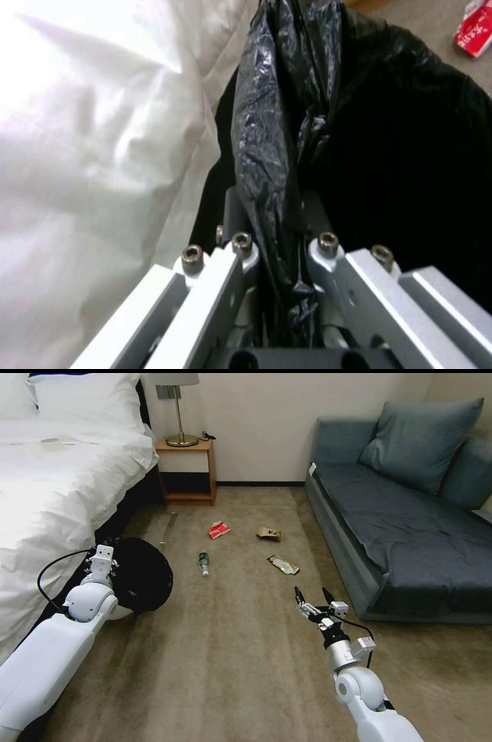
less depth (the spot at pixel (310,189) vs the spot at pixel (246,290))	spot at pixel (246,290)
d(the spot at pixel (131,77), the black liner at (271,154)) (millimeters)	202
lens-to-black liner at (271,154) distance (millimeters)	104
